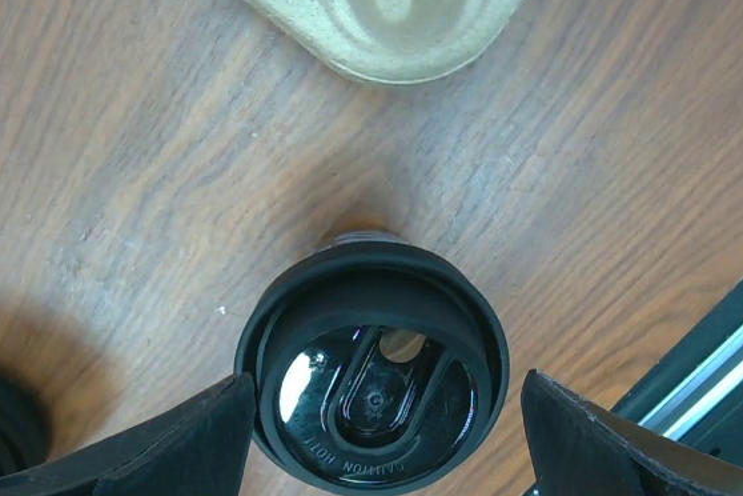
### How long is a straight line from the fingertips to the black lid at (376,382)?
0.4 inches.

